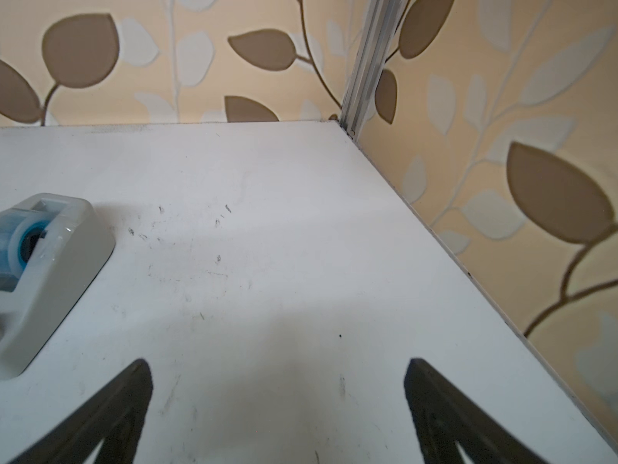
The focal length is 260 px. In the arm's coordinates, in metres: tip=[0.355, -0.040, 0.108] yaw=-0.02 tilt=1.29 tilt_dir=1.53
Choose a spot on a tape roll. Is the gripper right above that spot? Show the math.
Tape roll: at (11, 234)
Where the gripper would land: (259, 439)
Gap right in the picture ≈ -0.190 m
Gap up in the picture ≈ 0.097 m
Picture right, in the arm's axes = (cos(yaw), sin(yaw)) = (cos(-0.02), sin(-0.02)) = (1.000, -0.020)
Picture up, in the arm's axes = (-sin(yaw), cos(yaw)) = (0.020, 1.000)
Move = gap right × picture right + gap up × picture up = -0.190 × (1.000, -0.020) + 0.097 × (0.020, 1.000) = (-0.188, 0.101) m
New position = tip + move = (0.355, -0.040) + (-0.188, 0.101) = (0.167, 0.061) m
Distance to move = √((-0.188)² + 0.101²) = 0.213 m
Lined up (within 0.02 m)? 0.213 ≥ 0.02, so no
